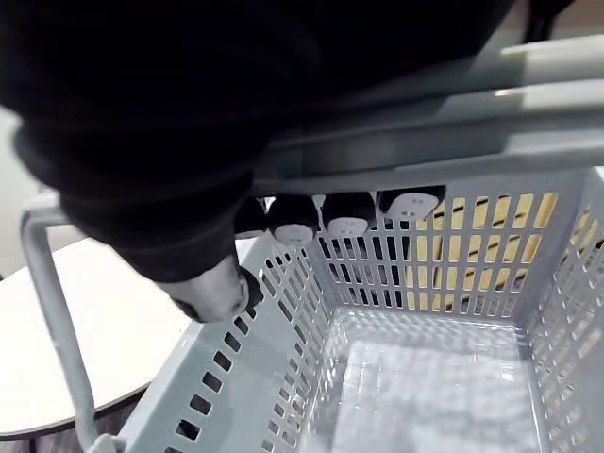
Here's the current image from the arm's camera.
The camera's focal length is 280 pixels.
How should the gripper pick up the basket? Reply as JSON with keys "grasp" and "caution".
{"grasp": "close the fingers around the rim or handle", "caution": "lift slowly and keep fingertips from snagging in the wall openings"}
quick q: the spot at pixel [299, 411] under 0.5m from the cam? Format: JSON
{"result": true}
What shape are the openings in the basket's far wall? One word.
Rectangular
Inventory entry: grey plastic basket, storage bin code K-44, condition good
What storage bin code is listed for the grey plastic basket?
The storage bin code listed is K-44.
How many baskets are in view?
There is one basket in view.
